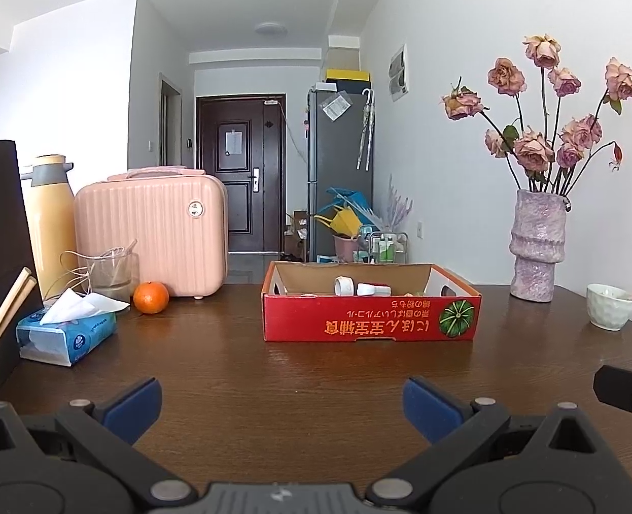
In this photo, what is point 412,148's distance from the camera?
2.236 meters

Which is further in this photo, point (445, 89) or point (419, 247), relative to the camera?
point (419, 247)

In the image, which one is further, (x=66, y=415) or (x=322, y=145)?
(x=322, y=145)

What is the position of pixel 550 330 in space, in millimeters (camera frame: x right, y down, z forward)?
(419, 121, 573)

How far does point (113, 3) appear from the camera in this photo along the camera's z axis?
2294 millimetres

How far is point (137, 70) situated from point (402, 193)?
2293 mm

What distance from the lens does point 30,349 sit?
1.303ft

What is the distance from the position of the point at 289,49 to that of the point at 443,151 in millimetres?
3381

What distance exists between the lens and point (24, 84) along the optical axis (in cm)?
231.4

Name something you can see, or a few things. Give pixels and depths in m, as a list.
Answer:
- red box [372,311]: 0.522 m

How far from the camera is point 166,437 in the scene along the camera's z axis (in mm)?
300

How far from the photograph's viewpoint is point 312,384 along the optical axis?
1.358 feet

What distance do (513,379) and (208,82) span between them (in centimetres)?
503.6

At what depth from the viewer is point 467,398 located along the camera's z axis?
0.381 metres

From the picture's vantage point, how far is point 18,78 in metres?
2.295

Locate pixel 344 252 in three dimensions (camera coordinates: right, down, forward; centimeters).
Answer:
(22.1, -3.8, 293.3)

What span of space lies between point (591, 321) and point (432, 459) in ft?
2.497

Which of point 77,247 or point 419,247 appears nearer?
point 77,247
